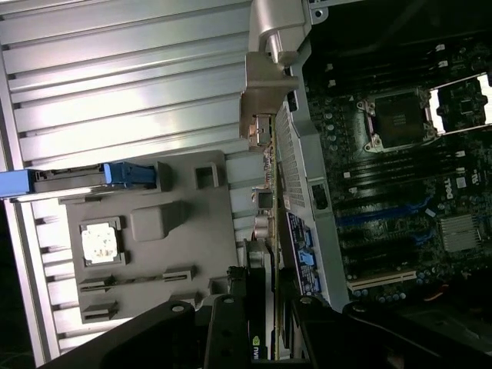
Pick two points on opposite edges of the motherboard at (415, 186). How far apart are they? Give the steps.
Physical span ≈ 31.4 cm
Opposite edges: (396, 50), (432, 298)
Span in the image = √((432 − 396)² + (298 − 50)²) = 251 px
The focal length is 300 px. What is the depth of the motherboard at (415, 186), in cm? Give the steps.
Depth = focal length × physical span ÷ span in the image = 300 × 31.4 ÷ 251 = 37.5 cm
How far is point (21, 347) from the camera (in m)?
1.26
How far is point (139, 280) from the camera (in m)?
0.40
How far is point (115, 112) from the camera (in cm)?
40.7
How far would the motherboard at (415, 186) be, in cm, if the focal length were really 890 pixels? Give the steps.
Depth = focal length × physical span ÷ span in the image = 890 × 31.4 ÷ 251 = 111.3 cm
